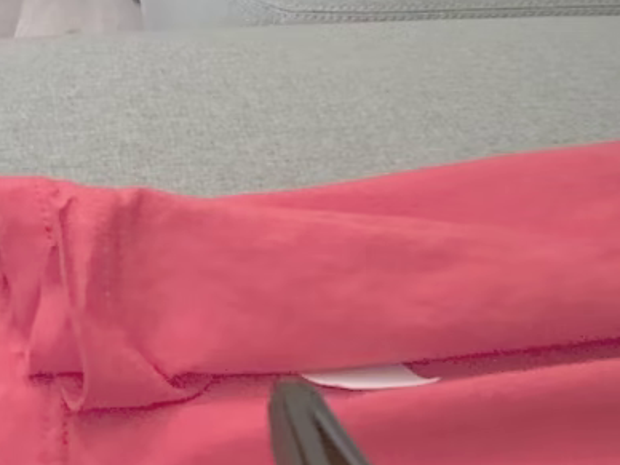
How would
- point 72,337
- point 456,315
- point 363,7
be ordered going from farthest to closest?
point 363,7 > point 456,315 > point 72,337

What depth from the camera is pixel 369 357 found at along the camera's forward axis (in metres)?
0.186

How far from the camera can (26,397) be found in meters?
0.164

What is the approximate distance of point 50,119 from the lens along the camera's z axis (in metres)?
0.299

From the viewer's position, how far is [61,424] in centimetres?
16.1

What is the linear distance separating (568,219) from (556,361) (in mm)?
59

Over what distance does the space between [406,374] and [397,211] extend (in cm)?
6.3

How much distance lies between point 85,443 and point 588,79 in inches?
11.13

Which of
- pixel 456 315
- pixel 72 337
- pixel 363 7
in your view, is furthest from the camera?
pixel 363 7

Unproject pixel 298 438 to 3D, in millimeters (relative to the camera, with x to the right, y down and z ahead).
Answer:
(-1, 26, 98)

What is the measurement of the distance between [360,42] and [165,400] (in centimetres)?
25.5

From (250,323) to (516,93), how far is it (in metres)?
0.206

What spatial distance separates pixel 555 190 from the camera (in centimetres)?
25.9

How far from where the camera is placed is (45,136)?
28.4 cm

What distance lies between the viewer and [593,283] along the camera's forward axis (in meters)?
0.208

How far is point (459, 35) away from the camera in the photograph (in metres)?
0.405

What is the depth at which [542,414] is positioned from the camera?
178 millimetres

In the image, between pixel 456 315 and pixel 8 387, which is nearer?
pixel 8 387

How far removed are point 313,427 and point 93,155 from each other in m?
0.198

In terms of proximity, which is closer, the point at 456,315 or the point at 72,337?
the point at 72,337

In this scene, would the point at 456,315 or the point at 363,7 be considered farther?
the point at 363,7

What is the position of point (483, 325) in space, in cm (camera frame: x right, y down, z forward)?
(4.0, 2.2, 19.6)

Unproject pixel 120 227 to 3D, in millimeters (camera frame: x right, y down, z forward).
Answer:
(-43, -1, 180)
